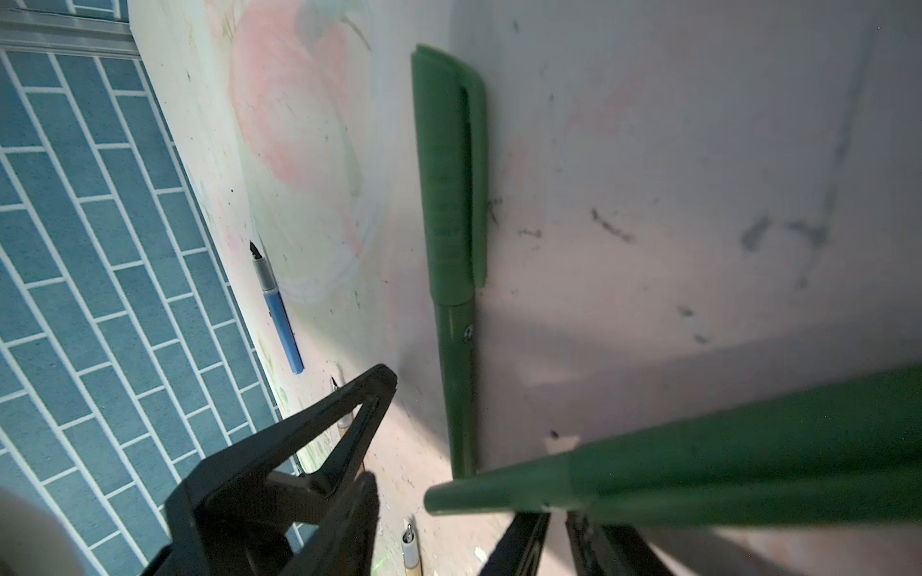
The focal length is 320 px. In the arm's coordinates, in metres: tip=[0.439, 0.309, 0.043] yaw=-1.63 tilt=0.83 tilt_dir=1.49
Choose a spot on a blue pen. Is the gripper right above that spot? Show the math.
Blue pen: pixel (264, 270)
Going straight down, the gripper lands at: (518, 439)
Gap right in the image ≈ -0.272 m
Gap up in the image ≈ -0.015 m, after correcting for the viewing angle (in raw pixels, the point is above the landing spot)
Image right, in the arm's axes = (cos(yaw), sin(yaw)) = (cos(-1.63), sin(-1.63)) = (-0.059, -0.998)
Image up, in the arm's axes = (-sin(yaw), cos(yaw)) = (0.998, -0.059)
Move = gap right · image right + gap up · image up = -0.272 · (-0.059, -0.998) + (-0.015) · (0.998, -0.059) = (0.001, 0.272) m
Target = tip + move = (0.439, 0.309) + (0.001, 0.272) = (0.440, 0.581) m
Length of the move = √(0.001² + 0.272²) = 0.272 m
Lined up (within 0.02 m)? 0.272 ≥ 0.02, so no
